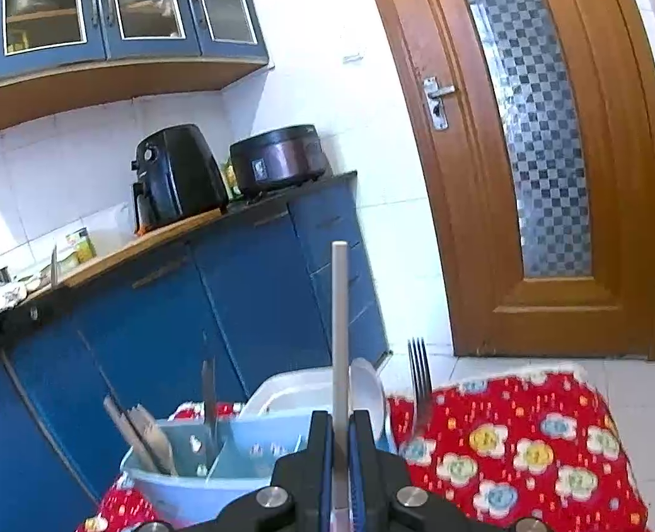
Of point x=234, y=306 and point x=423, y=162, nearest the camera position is point x=234, y=306.
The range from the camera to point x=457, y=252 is 1318 mm.
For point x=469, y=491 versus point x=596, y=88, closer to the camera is point x=469, y=491.
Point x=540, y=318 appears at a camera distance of 1226 mm.
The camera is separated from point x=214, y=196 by 1104 mm.
